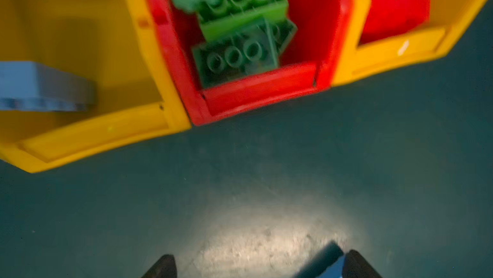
L/R of the blue brick at (18, 85) w.r.t. gripper = Left.
the yellow bin at (84, 31) lateral position vs fingertips = Left 5.7 inches.
remaining stroke from fingertips to the blue brick at (18, 85) = 2.3 inches.
vertical end effector jog to the blue brick at (18, 85) in wrist frame = Up 2.2 inches.
the yellow bin at (84, 31) z-depth = 7.2 inches.
